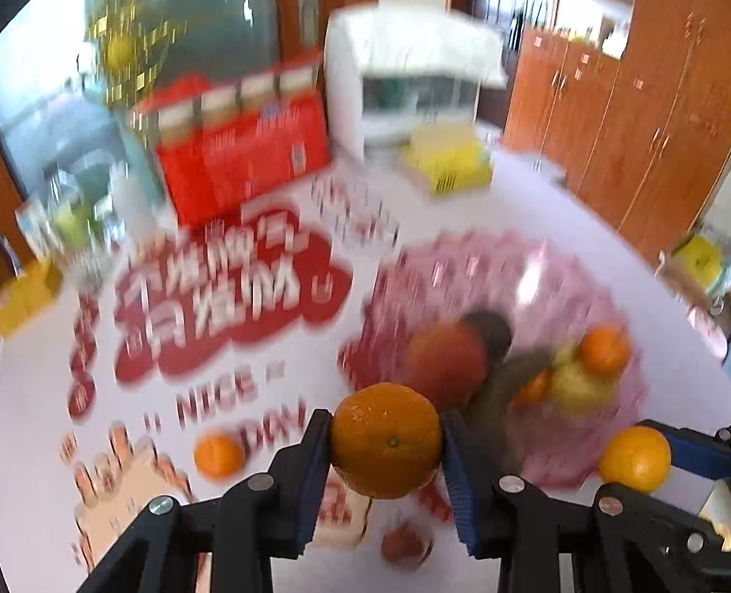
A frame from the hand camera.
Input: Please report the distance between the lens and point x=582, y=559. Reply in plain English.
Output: 5 centimeters or so.
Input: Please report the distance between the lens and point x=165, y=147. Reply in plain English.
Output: 38 centimeters or so.
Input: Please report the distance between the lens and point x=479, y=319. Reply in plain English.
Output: 30 centimeters or so.
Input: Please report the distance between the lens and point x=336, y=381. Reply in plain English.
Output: 32 centimeters or so.
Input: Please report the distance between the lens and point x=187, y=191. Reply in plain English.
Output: 44 centimeters or so.
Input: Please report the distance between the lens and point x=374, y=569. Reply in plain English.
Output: 20 centimeters or so.
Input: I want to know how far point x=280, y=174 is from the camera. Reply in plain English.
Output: Estimated at 53 centimeters.
